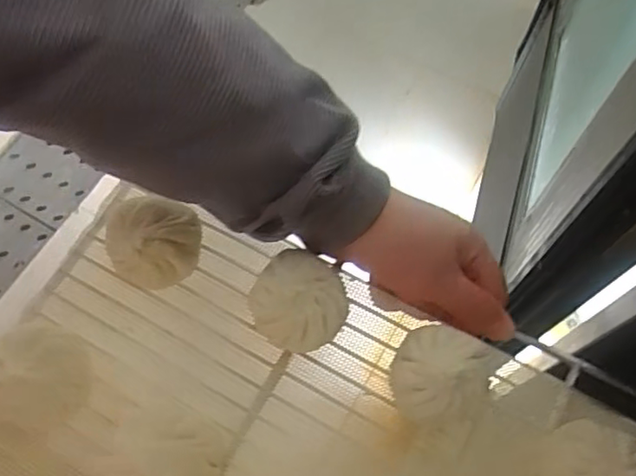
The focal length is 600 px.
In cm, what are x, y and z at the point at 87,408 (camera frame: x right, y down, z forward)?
(-12.7, 9.4, 33.3)

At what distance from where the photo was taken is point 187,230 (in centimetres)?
34.6

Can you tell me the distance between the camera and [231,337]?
13.82 inches

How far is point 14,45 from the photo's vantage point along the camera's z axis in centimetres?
21.8

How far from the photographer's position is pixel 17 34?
0.215 m

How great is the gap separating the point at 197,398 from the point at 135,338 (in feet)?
0.173

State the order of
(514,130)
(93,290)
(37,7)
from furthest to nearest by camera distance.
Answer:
(514,130)
(93,290)
(37,7)

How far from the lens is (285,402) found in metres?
0.479

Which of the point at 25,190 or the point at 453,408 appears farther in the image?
the point at 25,190

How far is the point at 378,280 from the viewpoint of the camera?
1.121ft

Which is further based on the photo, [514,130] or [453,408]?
[514,130]

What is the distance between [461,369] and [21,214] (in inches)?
41.03

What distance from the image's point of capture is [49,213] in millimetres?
1127

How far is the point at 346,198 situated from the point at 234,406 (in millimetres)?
135

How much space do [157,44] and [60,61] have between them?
0.118 feet

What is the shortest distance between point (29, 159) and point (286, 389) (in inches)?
36.62

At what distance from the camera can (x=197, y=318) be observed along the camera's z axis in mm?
358

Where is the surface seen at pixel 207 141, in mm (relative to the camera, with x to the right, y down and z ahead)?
(-48, -42, 263)

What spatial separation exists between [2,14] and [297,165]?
134mm

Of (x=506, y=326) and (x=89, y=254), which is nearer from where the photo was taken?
(x=506, y=326)

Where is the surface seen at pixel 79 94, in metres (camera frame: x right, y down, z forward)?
(-0.093, -0.056, 0.234)

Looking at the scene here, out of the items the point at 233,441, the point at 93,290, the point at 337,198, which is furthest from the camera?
the point at 93,290

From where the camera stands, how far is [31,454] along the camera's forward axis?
1.050 feet
